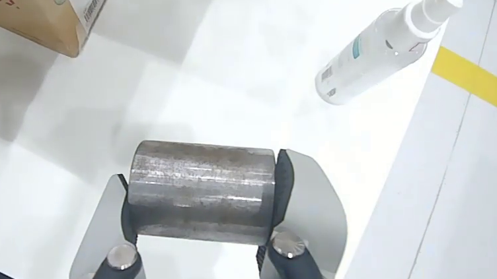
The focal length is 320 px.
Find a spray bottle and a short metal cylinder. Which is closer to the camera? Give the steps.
Spray bottle: at (382, 49), depth ≈ 20.6 cm
Short metal cylinder: at (203, 198), depth ≈ 10.6 cm
Depths: 10.6 < 20.6
Closer to the camera: short metal cylinder
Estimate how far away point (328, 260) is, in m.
0.090
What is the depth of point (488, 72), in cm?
95.4
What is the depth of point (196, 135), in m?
0.288
